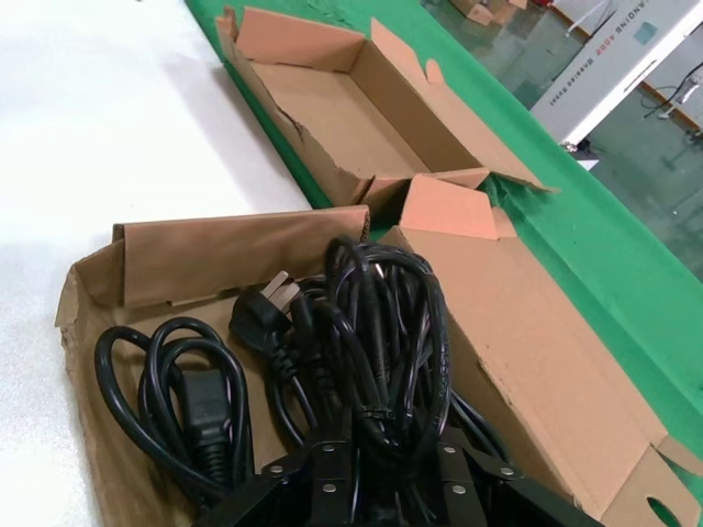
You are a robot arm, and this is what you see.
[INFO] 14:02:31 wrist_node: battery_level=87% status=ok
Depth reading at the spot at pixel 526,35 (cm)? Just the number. 489.1
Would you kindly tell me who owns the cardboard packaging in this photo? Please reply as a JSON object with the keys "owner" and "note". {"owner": null, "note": "Sorry, I can't tell who owns it from the photo."}
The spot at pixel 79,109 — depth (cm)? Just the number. 32.9
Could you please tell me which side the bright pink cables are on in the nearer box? Sorry, the cables there are black, not pink.
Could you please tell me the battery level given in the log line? It is 87%.
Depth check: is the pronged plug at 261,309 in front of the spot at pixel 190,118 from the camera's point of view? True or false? True
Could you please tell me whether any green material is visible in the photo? Yes, there is.
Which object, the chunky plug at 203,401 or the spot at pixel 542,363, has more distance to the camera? spot at pixel 542,363
